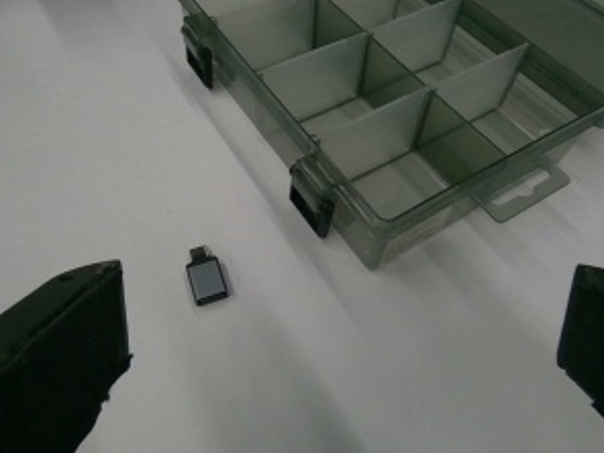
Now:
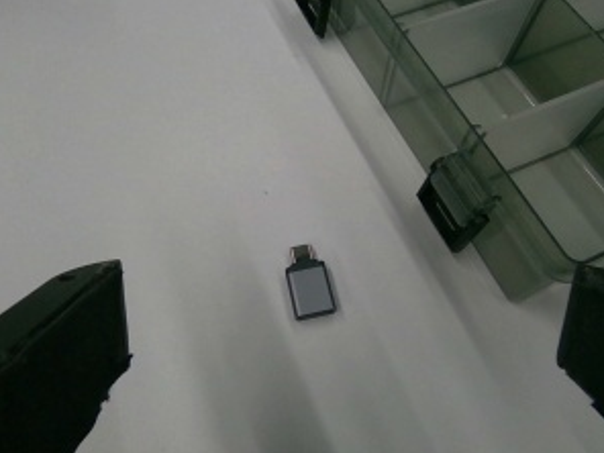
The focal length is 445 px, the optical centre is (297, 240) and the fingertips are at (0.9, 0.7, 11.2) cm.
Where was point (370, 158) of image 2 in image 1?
[254, 175]
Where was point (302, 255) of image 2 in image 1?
[199, 254]
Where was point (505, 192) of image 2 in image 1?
[338, 180]
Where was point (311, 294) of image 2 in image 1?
[207, 283]
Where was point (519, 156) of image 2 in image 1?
[367, 160]
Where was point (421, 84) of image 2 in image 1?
[275, 112]
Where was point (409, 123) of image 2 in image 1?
[281, 145]
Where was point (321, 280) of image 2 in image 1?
[215, 271]
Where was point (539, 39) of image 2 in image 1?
[375, 73]
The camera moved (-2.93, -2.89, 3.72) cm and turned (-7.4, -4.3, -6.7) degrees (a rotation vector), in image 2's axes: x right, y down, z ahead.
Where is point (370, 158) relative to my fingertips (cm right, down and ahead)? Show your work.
Match in image 1: (254, 175)
Lens distortion: small
Without the rotation = (254, 175) rotated by (7.4, 4.3, 6.7) degrees = (298, 113)
Shift in x = 298 - 370 = -72 px
Pixels from centre = 298 - 297 = 1 px
Depth = (focal length * move right - pixels from centre * move ahead) / shift = (445 * (-2.93) - 1 * 3.72) / (-72) = (-1303.85 - 3.72) / (-72) = -1307.57 / (-72) = 18.2 cm
Right of the camera = (x - centre x) * depth / focal length = (370 - 297) * 18.2 / 445 = 3.0 cm
Down from the camera = (y - centre y) * depth / focal length = (158 - 240) * 18.2 / 445 = -3.4 cm
Offset = (right, down, depth) - fingertips = (3.0, -3.4, 18.2) - (0.9, 0.7, 11.2) = (2.1, -4.1, 7.0) cm
Would closing now pinch that exact spot? no
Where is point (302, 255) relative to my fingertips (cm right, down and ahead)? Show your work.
Match in image 1: (199, 254)
Lens distortion: small
Without the rotation = (199, 254) rotated by (7.4, 4.3, 6.7) degrees = (235, 187)
Shift in y = 187 - 255 = -68 px
Pixels from centre = 187 - 240 = -53 px
Depth = (focal length * move down - pixels from centre * move ahead) / shift = (445 * (-2.89) - (-53) * 3.72) / (-68) = (-1286.05 - (-197.16)) / (-68) = -1088.89 / (-68) = 16.0 cm
Right of the camera = (x - centre x) * depth / focal length = (302 - 297) * 16.0 / 445 = 0.2 cm
Down from the camera = (y - centre y) * depth / focal length = (255 - 240) * 16.0 / 445 = 0.5 cm
Offset = (right, down, depth) - fingertips = (0.2, 0.5, 16.0) - (0.9, 0.7, 11.2) = (-0.7, -0.2, 4.8) cm
Would closing now pinch that exact spot? no
